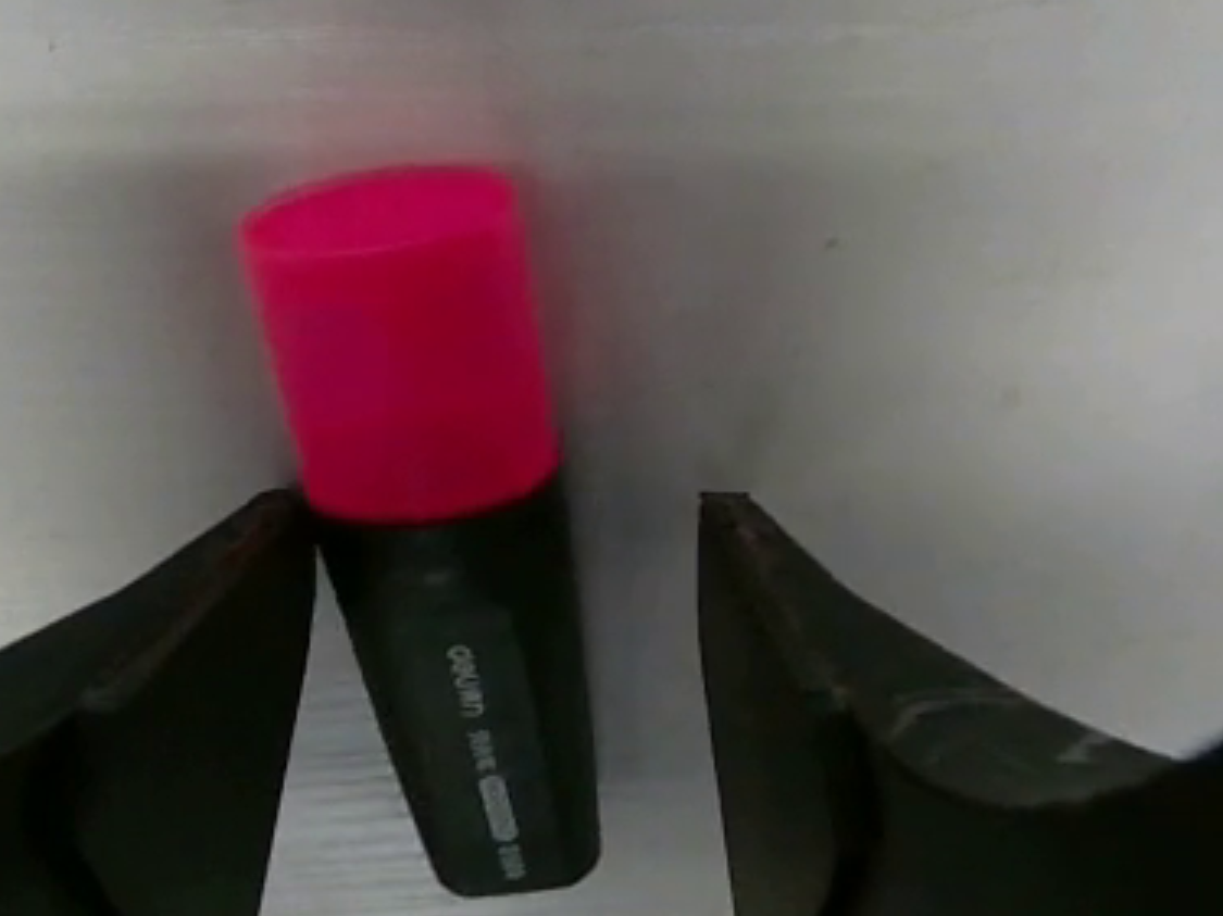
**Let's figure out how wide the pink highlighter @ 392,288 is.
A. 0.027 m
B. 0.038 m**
A. 0.027 m

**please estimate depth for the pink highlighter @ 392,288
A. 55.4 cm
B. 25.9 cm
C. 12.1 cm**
C. 12.1 cm

